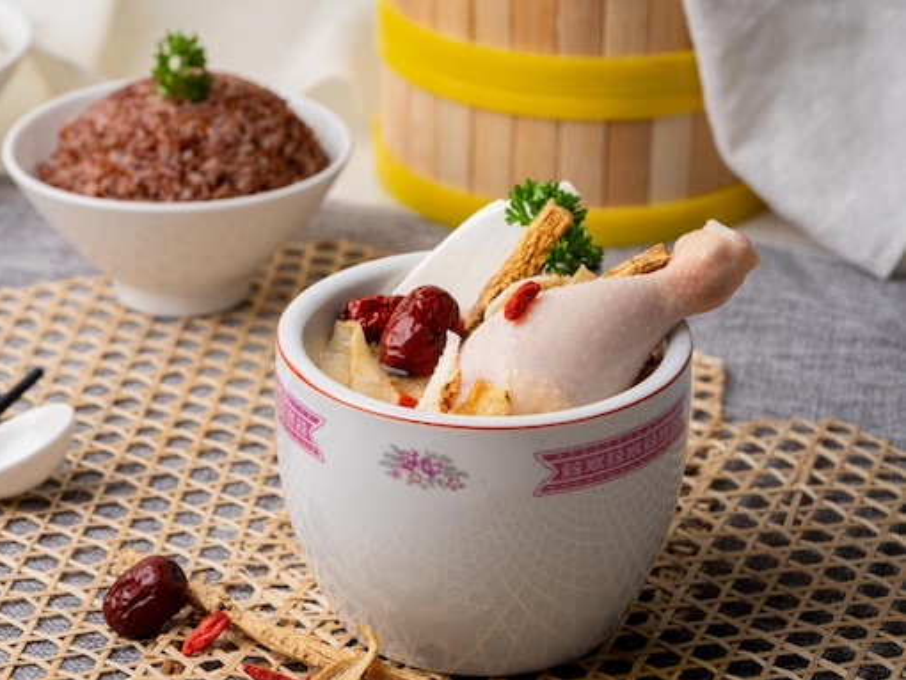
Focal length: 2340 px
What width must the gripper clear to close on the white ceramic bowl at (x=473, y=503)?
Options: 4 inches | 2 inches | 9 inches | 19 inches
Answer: 4 inches
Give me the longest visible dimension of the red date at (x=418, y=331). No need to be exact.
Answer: 1 inch
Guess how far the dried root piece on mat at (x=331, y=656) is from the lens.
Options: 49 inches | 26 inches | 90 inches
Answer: 26 inches
